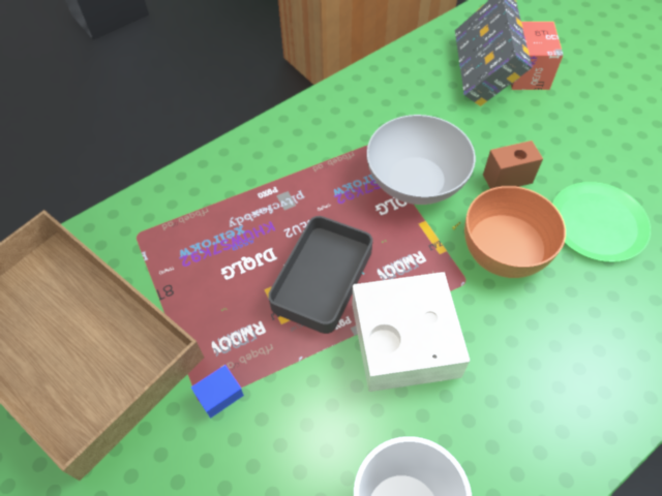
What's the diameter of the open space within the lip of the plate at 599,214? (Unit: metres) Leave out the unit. 0.148
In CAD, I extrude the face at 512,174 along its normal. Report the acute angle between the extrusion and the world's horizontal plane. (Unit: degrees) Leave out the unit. 0
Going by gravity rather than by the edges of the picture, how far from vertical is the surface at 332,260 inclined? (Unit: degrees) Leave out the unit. 90
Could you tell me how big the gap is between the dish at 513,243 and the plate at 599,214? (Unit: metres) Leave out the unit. 0.016
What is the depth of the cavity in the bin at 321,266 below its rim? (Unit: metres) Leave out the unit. 0.029
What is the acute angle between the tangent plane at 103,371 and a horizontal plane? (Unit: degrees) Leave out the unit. 0
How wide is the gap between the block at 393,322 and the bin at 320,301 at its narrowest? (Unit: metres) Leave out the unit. 0.007
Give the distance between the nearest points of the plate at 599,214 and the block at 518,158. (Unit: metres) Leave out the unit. 0.044
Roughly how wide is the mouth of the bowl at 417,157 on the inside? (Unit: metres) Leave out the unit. 0.165
